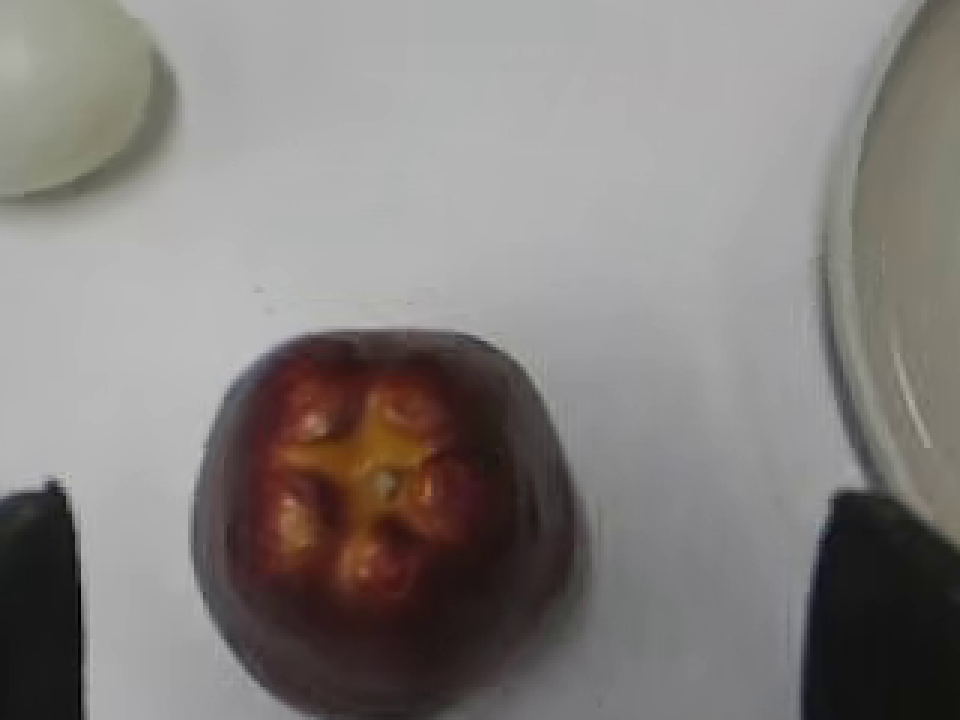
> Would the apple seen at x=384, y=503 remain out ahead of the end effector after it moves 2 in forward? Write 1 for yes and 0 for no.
1
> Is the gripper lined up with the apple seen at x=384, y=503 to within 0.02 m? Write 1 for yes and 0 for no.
0
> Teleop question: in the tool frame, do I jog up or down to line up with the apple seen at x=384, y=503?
down
